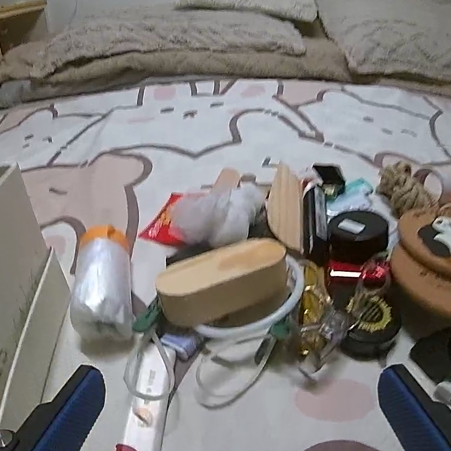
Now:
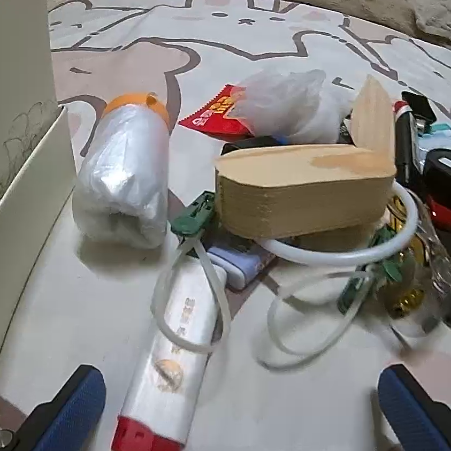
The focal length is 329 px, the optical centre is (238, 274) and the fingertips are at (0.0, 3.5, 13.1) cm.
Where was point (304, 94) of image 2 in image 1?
[214, 210]
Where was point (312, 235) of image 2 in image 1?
[232, 313]
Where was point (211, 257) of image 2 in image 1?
[163, 342]
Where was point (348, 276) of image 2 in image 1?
[258, 339]
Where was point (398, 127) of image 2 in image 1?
[305, 203]
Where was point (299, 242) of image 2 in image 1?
[226, 319]
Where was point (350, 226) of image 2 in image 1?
[257, 302]
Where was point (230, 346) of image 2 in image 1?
[181, 397]
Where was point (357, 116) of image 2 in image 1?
[272, 202]
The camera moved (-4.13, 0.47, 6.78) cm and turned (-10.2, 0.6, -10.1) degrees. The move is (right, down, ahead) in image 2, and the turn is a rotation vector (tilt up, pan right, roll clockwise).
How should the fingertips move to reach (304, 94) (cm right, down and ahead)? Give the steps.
In image 1: (214, 210)
Lens distortion: too large to triangulate
Estimated depth ≈ 15.0 cm
Right of the camera ≈ 3.4 cm
Down from the camera ≈ -9.3 cm
Offset = (right, down, depth) − fingertips = (3.4, -9.3, 15.0) − (0.0, 3.5, 13.1) = (3.4, -12.8, 1.9) cm
Is that point where the fingertips would close? no
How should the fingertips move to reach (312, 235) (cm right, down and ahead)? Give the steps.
In image 1: (232, 313)
Lens distortion: small
With the camera's turn undone = (232, 313) rotated by (10.2, -0.6, 10.1) degrees = (227, 253)
Shift in x = 227 − 312 = -85 px
Pixels from centre = 227 − 238 = -11 px
Depth = (focal length × move right − pixels from centre × move ahead) / shift = (329 × (-4.13) − (-11) × 6.78) / (-85) = (-1358.77 − (-74.58)) / (-85) = -1284.19 / (-85) = 15.1 cm
Right of the camera = (x − centre x) × depth / focal length = (312 − 238) × 15.1 / 329 = 3.4 cm
Down from the camera = (y − centre y) × depth / focal length = (235 − 274) × 15.1 / 329 = -1.8 cm
Offset = (right, down, depth) − fingertips = (3.4, -1.8, 15.1) − (0.0, 3.5, 13.1) = (3.4, -5.3, 2.0) cm
Is that point where the fingertips would close? no
